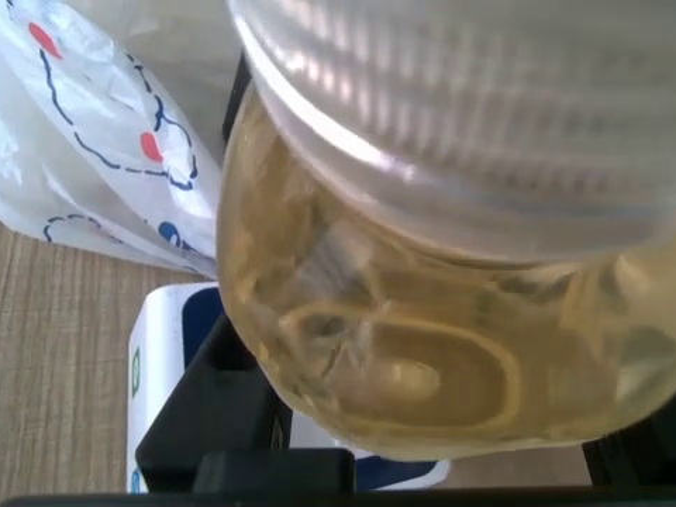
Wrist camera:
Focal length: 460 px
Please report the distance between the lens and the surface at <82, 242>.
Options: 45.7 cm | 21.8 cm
21.8 cm
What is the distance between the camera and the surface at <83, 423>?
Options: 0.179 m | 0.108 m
0.179 m
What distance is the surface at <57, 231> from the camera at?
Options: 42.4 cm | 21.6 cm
21.6 cm
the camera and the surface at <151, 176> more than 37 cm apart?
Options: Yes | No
No
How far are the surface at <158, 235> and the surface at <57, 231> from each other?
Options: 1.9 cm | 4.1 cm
4.1 cm
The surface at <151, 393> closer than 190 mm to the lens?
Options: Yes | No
Yes
